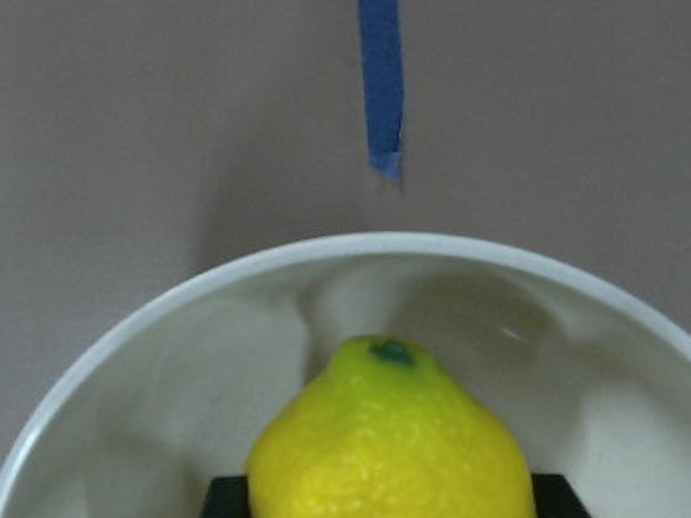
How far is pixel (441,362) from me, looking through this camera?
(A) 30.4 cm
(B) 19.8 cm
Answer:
(B)
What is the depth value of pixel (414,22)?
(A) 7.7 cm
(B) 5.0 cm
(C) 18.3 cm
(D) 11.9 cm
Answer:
(C)
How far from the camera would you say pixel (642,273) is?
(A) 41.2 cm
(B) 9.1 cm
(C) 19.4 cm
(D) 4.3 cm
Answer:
(C)
